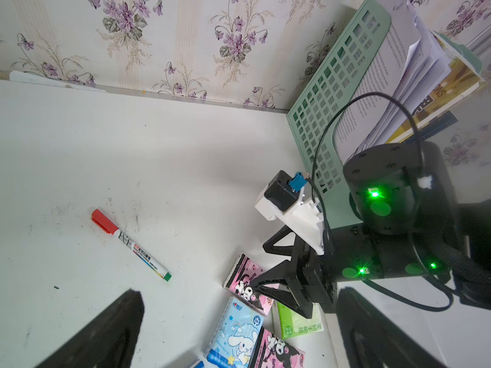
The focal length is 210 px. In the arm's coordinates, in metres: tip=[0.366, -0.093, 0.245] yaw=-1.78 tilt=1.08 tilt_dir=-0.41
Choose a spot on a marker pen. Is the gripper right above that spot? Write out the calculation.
Marker pen: at (129, 244)
Going straight down, the gripper lands at: (181, 316)
Gap right in the image ≈ -0.086 m
Gap up in the image ≈ 0.082 m
Image right, in the arm's axes = (cos(yaw), sin(yaw)) = (cos(-1.78), sin(-1.78)) = (-0.208, -0.978)
Image up, in the arm's axes = (-sin(yaw), cos(yaw)) = (0.978, -0.208)
Move = gap right · image right + gap up · image up = -0.086 · (-0.208, -0.978) + 0.082 · (0.978, -0.208) = (0.098, 0.067) m
New position = tip + move = (0.366, -0.093) + (0.098, 0.067) = (0.464, -0.026) m
Length of the move = √(0.098² + 0.067²) = 0.119 m
Lined up (within 0.02 m)? 0.119 ≥ 0.02, so no
